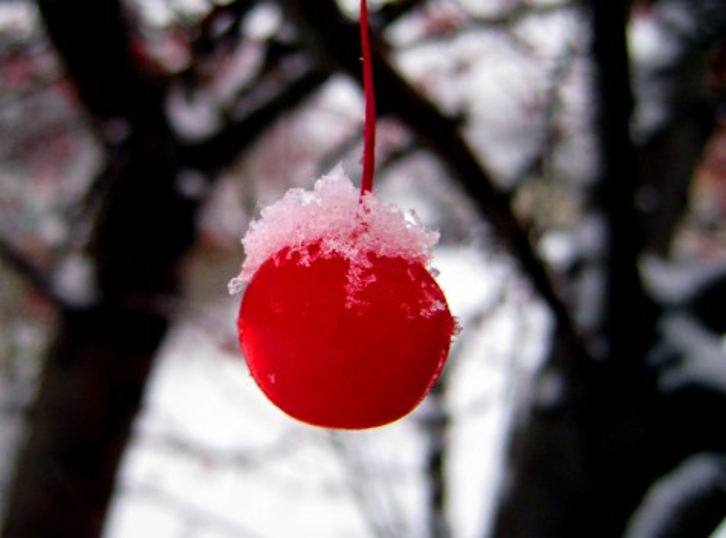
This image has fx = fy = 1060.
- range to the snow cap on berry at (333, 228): 0.050m
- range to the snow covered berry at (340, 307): 0.047m
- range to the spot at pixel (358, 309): 0.047m
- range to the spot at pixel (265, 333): 0.049m
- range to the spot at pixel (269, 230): 0.052m
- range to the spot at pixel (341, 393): 0.048m
